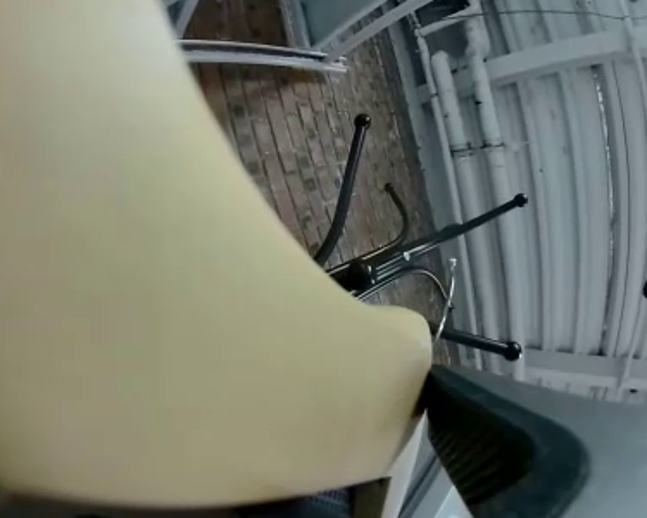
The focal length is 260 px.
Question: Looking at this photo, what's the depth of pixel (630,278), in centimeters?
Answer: 82.3 cm

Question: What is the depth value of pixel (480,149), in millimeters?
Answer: 1022 mm

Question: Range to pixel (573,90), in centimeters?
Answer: 77.1 cm

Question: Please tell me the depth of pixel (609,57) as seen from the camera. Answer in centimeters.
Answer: 51.1 cm

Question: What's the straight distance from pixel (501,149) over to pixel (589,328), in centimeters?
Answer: 138.5 cm

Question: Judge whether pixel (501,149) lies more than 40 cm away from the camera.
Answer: Yes

